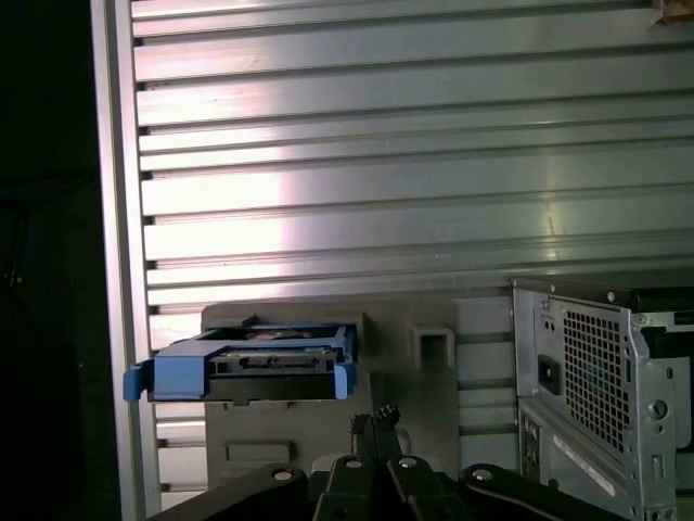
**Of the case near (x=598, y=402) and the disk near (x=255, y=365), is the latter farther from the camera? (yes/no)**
no

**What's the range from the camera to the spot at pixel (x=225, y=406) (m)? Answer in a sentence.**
Measured from the camera, the spot at pixel (x=225, y=406) is 0.358 m away.

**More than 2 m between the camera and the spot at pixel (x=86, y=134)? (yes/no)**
no

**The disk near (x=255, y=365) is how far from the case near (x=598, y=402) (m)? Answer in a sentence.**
A string stretched from the case near (x=598, y=402) to the disk near (x=255, y=365) would measure 0.203 m.

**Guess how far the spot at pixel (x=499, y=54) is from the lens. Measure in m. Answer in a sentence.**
Seen from the camera, the spot at pixel (x=499, y=54) lies at a depth of 0.362 m.

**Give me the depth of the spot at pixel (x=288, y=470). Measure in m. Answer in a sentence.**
The estimated depth of the spot at pixel (x=288, y=470) from the camera is 0.110 m.

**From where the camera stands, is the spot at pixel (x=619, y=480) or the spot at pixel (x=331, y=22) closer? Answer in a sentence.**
The nearer to the camera, of the spot at pixel (x=619, y=480) and the spot at pixel (x=331, y=22), is the spot at pixel (x=619, y=480).

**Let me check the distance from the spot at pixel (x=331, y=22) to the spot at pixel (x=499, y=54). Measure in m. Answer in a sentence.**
The estimated distance from the spot at pixel (x=499, y=54) to the spot at pixel (x=331, y=22) is 0.147 m.

